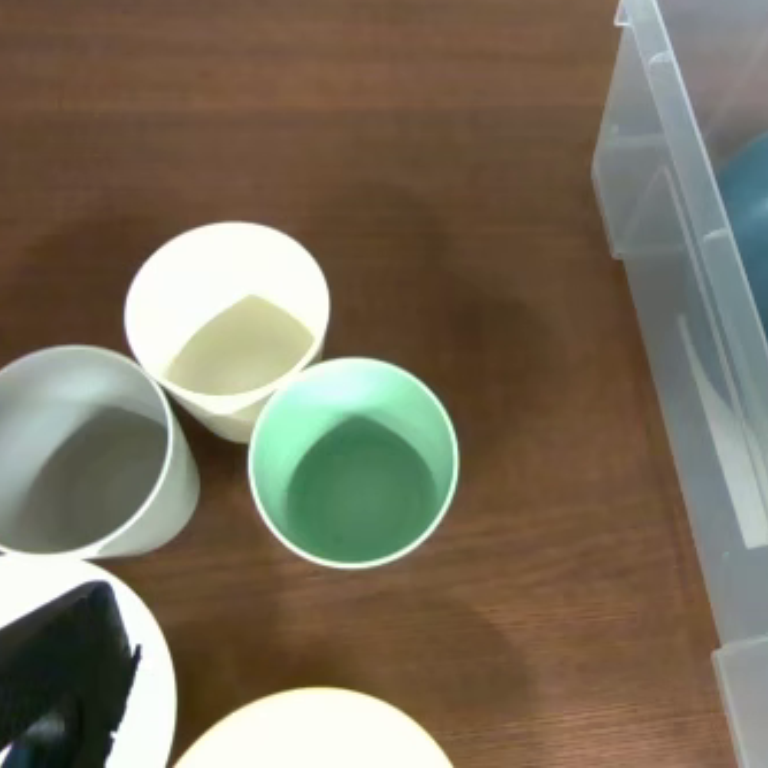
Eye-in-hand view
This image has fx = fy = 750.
Would the gripper still be short of the green cup at pixel (355, 447) after advancing 10cm in the direction it points?
Options: Yes | No
Answer: Yes
Current distance from fingertips to the white cup at pixel (226, 295)?
Options: 14cm | 55cm | 28cm | 110cm
Answer: 28cm
Compute the lateral displacement of the green cup at pixel (355, 447) from the center of the fingertips.
Options: left: 6cm | right: 6cm
Answer: left: 6cm
